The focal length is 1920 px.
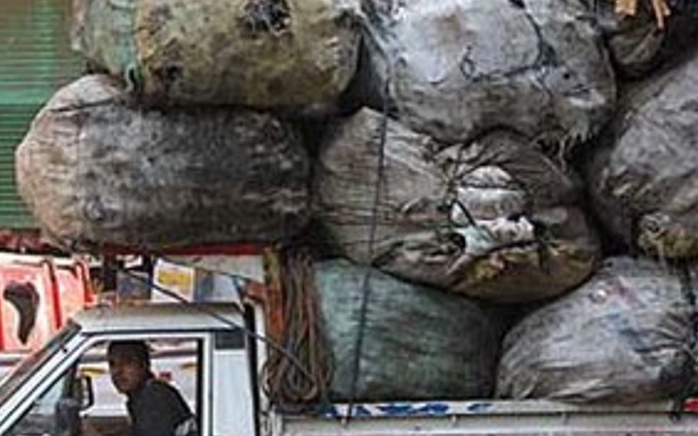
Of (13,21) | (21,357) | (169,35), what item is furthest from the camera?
(13,21)

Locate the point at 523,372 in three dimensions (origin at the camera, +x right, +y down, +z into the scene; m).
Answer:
(0.71, 0.63, 7.80)

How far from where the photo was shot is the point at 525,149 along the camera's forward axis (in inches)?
306

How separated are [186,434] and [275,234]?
92 cm

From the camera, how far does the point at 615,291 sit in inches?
307

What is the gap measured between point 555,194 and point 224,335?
1.50 meters

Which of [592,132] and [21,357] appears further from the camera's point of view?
[21,357]

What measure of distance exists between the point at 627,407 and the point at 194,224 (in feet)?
6.22

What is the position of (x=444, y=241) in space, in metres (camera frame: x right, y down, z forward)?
(0.38, 0.09, 7.70)

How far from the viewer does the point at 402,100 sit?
7.80 meters

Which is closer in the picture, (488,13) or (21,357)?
(488,13)

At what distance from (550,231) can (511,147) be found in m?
0.38

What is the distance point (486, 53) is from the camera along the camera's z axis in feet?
25.3

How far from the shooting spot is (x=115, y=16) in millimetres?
7736

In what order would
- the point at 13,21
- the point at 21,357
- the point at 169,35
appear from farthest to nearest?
the point at 13,21 > the point at 21,357 > the point at 169,35

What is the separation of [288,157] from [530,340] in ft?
4.06

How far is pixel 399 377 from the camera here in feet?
25.6

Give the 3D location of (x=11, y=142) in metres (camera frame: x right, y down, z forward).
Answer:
(-2.58, -0.58, 14.59)

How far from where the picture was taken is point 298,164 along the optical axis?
781 centimetres

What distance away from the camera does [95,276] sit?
846 centimetres

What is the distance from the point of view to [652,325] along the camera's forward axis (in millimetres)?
7701

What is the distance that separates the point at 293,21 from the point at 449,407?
168cm

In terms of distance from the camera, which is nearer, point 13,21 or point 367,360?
point 367,360
